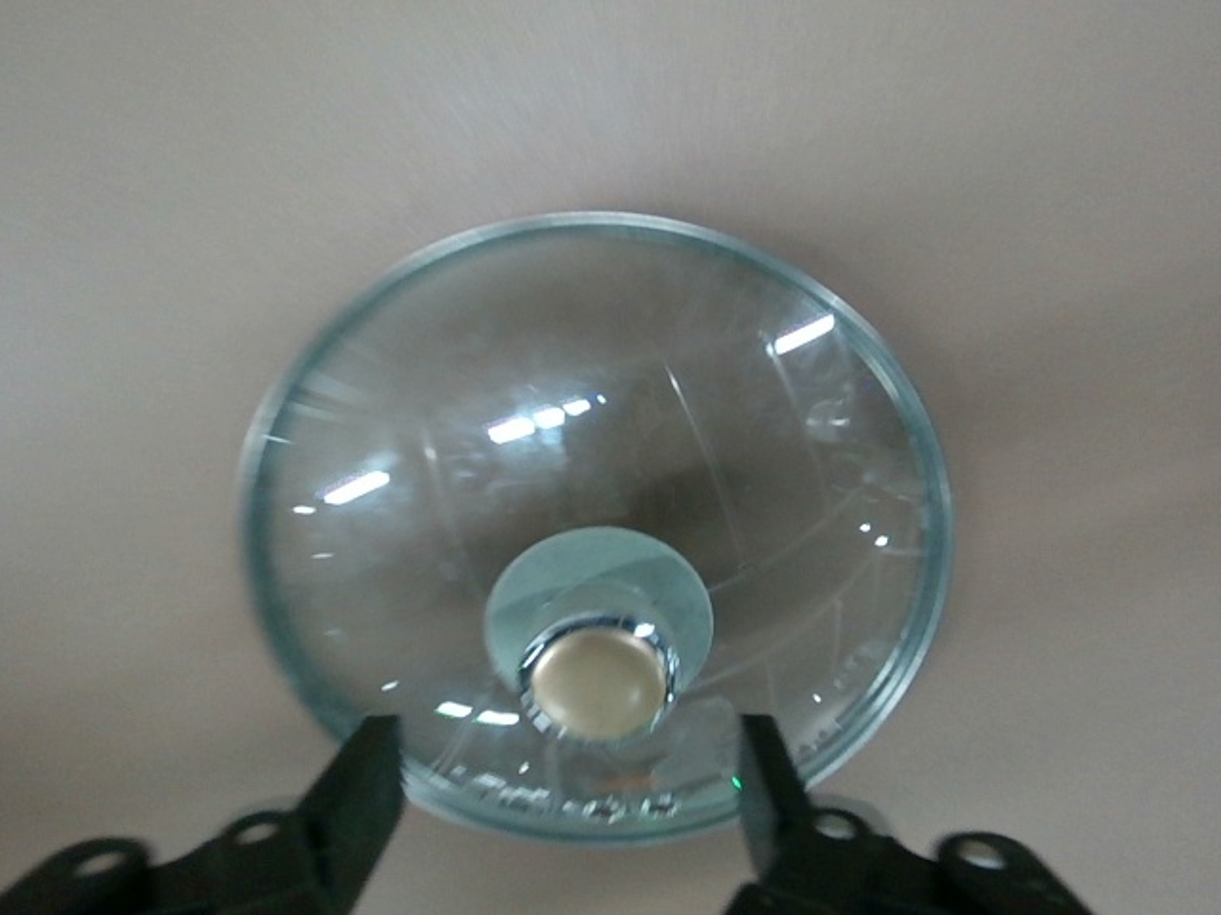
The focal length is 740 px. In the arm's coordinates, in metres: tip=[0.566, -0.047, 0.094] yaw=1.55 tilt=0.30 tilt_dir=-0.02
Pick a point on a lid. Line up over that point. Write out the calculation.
Lid: at (594, 479)
Spot straight below the gripper: (579, 613)
Error right in the picture ≈ 0.003 m
Error up in the picture ≈ 0.019 m
Picture right, in the arm's axes = (cos(yaw), sin(yaw)) = (cos(1.55), sin(1.55)) = (0.021, 1.000)
Picture up, in the arm's axes = (-sin(yaw), cos(yaw)) = (-1.000, 0.021)
Move = error right × picture right + error up × picture up = 0.003 × (0.021, 1.000) + 0.019 × (-1.000, 0.021) = (-0.019, 0.003) m
Target = tip + move = (0.566, -0.047) + (-0.019, 0.003) = (0.547, -0.044) m
Length of the move = √((-0.019)² + 0.003²) = 0.019 m
Already lined up (within 0.02 m)? 0.019 < 0.02, so yes
